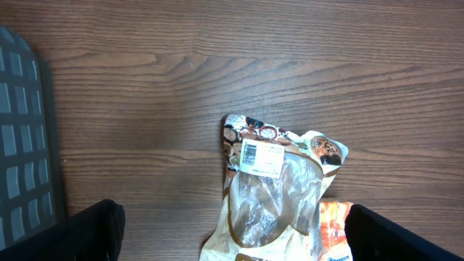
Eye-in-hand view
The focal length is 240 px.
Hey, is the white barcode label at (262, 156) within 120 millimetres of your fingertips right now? no
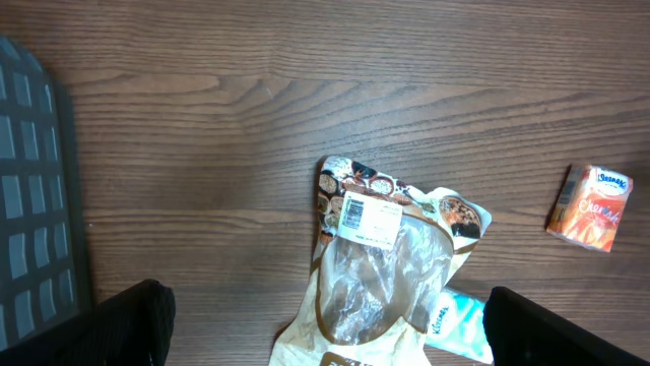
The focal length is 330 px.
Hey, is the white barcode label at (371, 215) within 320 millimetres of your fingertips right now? yes
